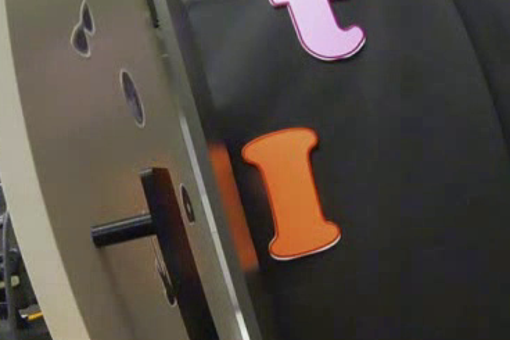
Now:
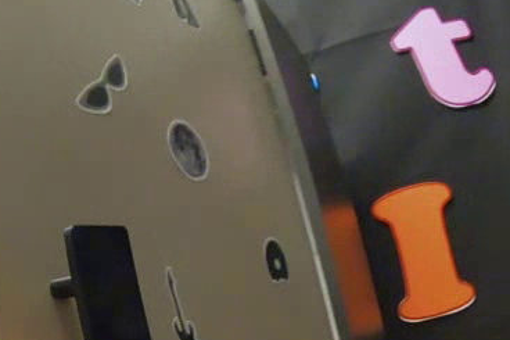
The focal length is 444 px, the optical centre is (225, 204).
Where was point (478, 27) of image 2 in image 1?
out of view
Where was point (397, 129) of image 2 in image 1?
[267, 78]
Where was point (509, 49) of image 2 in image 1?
[382, 10]
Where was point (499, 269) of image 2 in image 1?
[362, 213]
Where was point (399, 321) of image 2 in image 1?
[271, 258]
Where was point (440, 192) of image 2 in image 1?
[307, 138]
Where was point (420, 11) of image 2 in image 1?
out of view
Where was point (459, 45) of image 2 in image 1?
[334, 3]
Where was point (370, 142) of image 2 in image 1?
[241, 88]
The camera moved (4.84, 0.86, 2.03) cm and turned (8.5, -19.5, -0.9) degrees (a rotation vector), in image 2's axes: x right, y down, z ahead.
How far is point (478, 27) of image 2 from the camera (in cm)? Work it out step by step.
In image 1: out of view, so can't triangulate
Depth by eye ≈ 80.0 cm
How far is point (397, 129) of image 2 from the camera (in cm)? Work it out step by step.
In image 1: (267, 78)
Lens distortion: too large to triangulate
Depth by eye ≈ 85.8 cm
